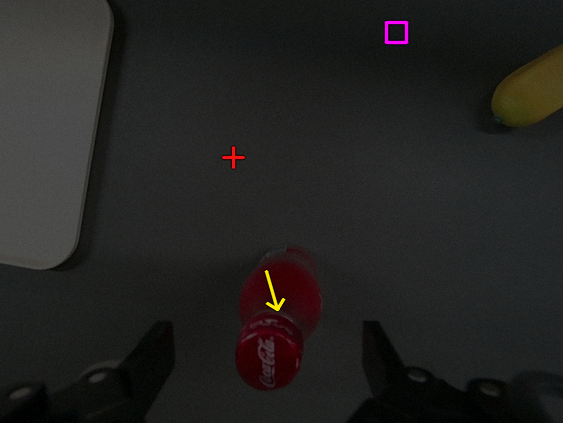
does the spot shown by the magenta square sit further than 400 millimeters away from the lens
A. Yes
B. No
B
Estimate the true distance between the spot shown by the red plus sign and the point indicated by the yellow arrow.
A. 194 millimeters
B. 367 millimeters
A
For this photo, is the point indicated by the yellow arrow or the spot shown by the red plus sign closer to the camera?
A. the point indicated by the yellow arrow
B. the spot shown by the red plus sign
A
